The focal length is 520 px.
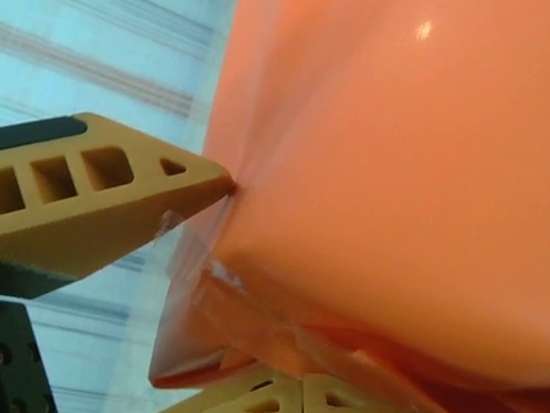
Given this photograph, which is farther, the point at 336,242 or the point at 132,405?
the point at 132,405

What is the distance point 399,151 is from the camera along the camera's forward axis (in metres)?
0.07

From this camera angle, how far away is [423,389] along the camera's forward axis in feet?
0.23

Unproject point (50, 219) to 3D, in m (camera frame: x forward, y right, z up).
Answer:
(0.116, -0.049, -0.003)

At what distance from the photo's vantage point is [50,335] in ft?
2.21

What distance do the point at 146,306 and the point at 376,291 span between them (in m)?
0.54

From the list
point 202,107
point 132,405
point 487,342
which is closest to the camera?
point 487,342

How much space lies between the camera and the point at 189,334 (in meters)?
0.12

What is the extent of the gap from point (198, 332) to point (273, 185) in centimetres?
4.5

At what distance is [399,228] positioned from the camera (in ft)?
0.20

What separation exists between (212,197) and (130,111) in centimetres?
61.3

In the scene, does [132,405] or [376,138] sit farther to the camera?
[132,405]

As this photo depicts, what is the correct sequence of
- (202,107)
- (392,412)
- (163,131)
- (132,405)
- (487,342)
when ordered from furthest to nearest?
(163,131) > (202,107) > (132,405) > (392,412) > (487,342)

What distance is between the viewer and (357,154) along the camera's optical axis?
2.82 inches

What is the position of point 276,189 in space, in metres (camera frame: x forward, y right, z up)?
(0.086, 0.000, 0.003)

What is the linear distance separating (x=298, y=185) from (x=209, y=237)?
0.06 m

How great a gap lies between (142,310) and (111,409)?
11.4 cm

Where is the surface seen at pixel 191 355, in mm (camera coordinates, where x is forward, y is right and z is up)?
(125, -20, -36)

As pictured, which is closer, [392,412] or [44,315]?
[392,412]

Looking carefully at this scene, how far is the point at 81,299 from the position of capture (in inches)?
26.92

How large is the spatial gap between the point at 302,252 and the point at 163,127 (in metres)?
0.68

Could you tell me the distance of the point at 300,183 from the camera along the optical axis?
0.08 meters

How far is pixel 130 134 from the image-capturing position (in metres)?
0.13
